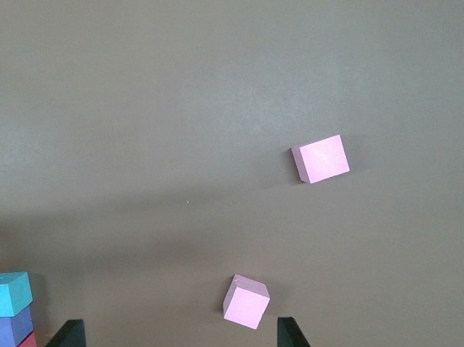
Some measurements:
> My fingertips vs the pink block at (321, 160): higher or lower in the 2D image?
lower
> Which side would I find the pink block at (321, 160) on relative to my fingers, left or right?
right
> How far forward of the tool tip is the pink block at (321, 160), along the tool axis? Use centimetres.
34.1
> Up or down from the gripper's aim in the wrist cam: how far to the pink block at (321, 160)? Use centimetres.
up 8.6
